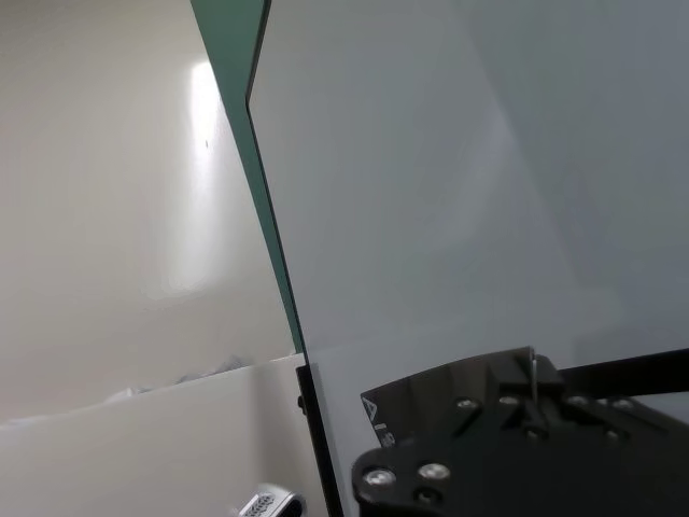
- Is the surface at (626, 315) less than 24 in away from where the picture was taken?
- yep
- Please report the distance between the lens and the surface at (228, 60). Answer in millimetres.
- 1545 mm, roughly.
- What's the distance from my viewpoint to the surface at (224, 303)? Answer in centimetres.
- The camera is 135.2 cm from the surface at (224, 303).
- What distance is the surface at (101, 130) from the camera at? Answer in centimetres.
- Estimated at 143.6 cm.
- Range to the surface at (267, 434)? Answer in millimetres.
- Depth: 1082 mm.
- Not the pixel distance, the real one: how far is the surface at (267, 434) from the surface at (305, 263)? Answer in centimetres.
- I'd say 38.5 cm.
